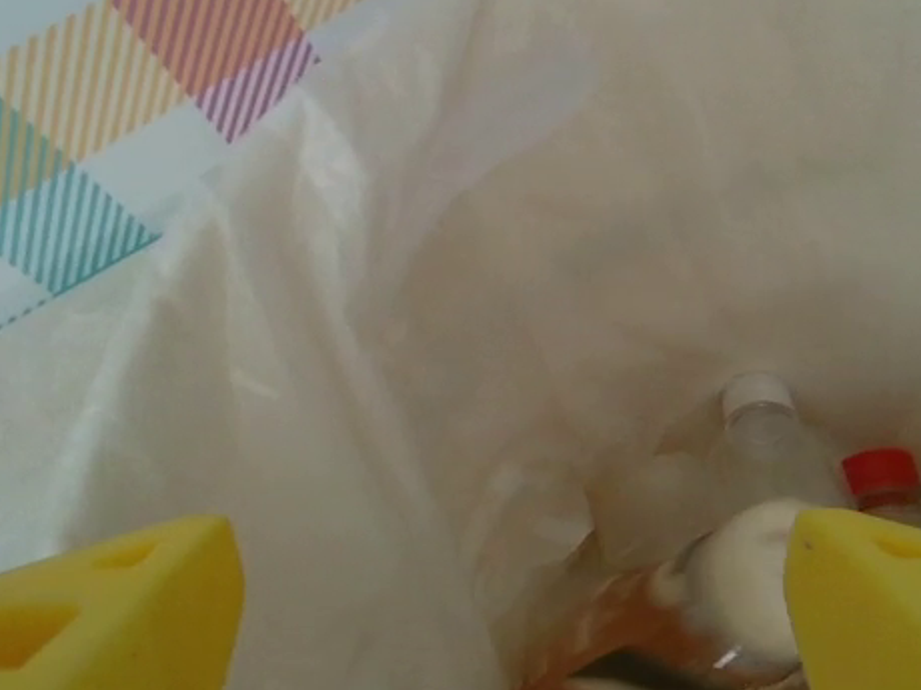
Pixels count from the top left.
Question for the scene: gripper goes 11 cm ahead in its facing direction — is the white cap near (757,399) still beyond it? Yes.
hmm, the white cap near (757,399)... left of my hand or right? right
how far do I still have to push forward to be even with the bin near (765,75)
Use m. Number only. 0.131
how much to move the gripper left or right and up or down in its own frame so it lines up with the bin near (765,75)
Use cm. right by 6.6; up by 2.6
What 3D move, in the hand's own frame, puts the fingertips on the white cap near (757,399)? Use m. right by 0.094; down by 0.103; forward by 0.170
